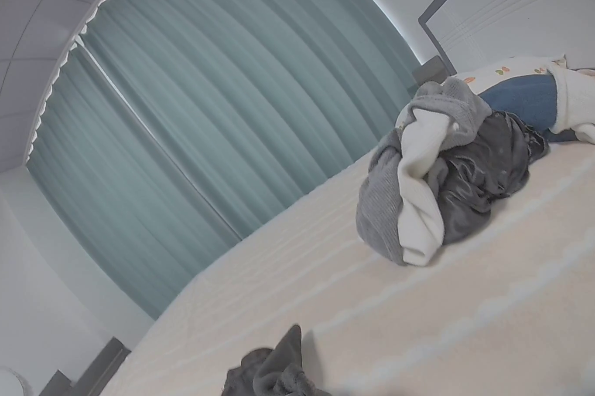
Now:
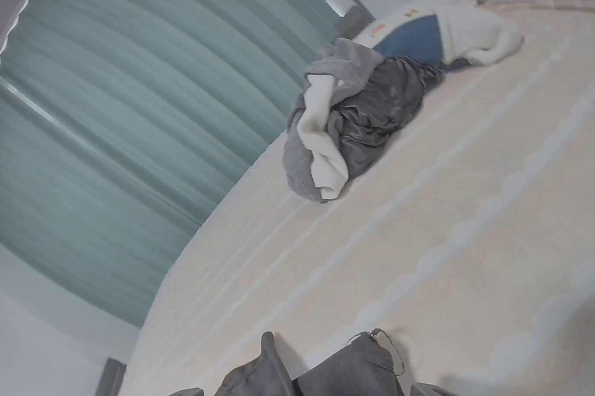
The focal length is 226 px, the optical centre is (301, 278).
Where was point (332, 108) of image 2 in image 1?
[440, 154]
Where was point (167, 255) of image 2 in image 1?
[200, 260]
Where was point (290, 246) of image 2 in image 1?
[349, 309]
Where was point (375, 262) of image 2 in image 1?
[481, 382]
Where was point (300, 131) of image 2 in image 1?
[400, 172]
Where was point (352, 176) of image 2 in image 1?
[446, 242]
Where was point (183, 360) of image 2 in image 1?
[182, 391]
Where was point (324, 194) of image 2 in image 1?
[407, 256]
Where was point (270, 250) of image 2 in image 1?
[320, 304]
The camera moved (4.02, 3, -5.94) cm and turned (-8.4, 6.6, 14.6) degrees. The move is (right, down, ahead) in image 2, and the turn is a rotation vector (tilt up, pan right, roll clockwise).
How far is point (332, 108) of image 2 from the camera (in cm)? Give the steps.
Match in image 1: (440, 154)
Lens distortion: too large to triangulate
Estimated depth ≈ 24.2 cm
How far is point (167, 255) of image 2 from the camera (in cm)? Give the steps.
Match in image 1: (200, 260)
Lens distortion: too large to triangulate
Estimated depth ≈ 176.0 cm
